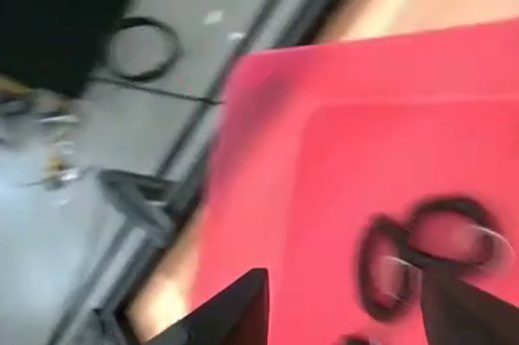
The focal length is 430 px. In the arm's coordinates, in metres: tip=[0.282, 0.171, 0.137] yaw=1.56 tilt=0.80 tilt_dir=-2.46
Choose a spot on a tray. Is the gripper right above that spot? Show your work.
Tray: pixel (412, 118)
Where the gripper would land: (481, 304)
Offset right in the image ≈ -0.028 m
Offset up in the image ≈ 0.113 m
Image right, in the arm's axes = (cos(yaw), sin(yaw)) = (cos(1.56), sin(1.56)) = (0.011, 1.000)
Image up, in the arm's axes = (-sin(yaw), cos(yaw)) = (-1.000, 0.011)
Move = offset right · image right + offset up · image up = -0.028 · (0.011, 1.000) + 0.113 · (-1.000, 0.011) = (-0.113, -0.027) m
Goal = tip + move = (0.282, 0.171) + (-0.113, -0.027) = (0.169, 0.144) m
Length of the move = √((-0.113)² + (-0.027)²) = 0.116 m
Lined up (within 0.02 m)? 0.116 ≥ 0.02, so no
